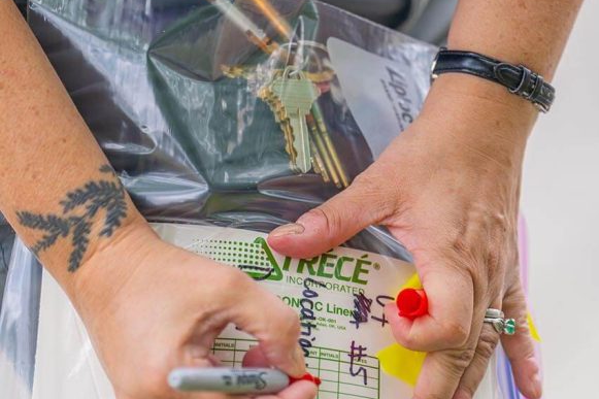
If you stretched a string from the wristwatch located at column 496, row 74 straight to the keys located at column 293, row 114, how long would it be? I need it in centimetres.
10.0

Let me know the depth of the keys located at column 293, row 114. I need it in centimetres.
77.8

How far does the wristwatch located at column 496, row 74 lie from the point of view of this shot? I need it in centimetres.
78.5

